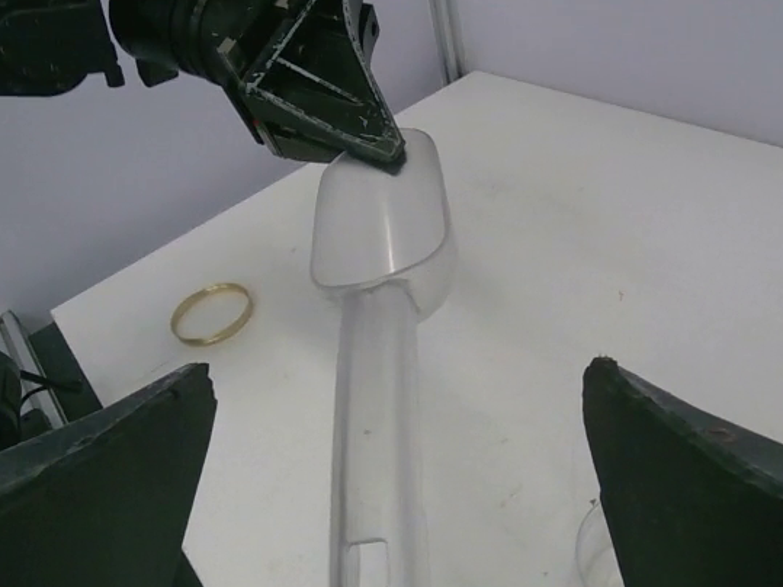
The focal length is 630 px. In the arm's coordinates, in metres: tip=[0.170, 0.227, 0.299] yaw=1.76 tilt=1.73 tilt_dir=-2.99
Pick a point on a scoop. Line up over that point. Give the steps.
Scoop: at (381, 247)
Spot straight below the gripper: below the picture
Offset right in the picture ≈ -0.016 m
Offset up in the picture ≈ 0.107 m
Picture right, in the arm's axes = (cos(yaw), sin(yaw)) = (cos(1.76), sin(1.76)) = (-0.188, 0.982)
Picture up, in the arm's axes = (-sin(yaw), cos(yaw)) = (-0.982, -0.188)
Move = offset right × picture right + offset up × picture up = -0.016 × (-0.188, 0.982) + 0.107 × (-0.982, -0.188) = (-0.102, -0.036) m
New position = tip + move = (0.170, 0.227) + (-0.102, -0.036) = (0.068, 0.191) m
Length of the move = √((-0.102)² + (-0.036)²) = 0.108 m
Lined up already (within 0.02 m)? 0.108 ≥ 0.02, so no
